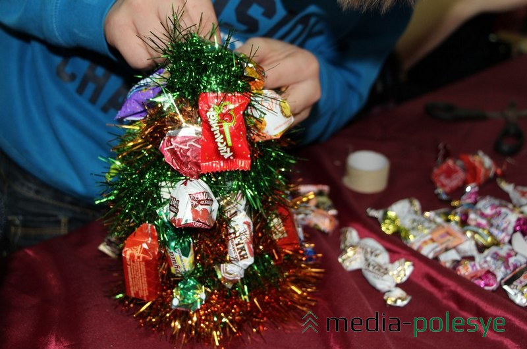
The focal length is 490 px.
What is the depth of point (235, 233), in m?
0.577
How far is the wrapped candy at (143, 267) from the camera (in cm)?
57.6
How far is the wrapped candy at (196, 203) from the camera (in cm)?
52.8
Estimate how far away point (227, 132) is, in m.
0.533
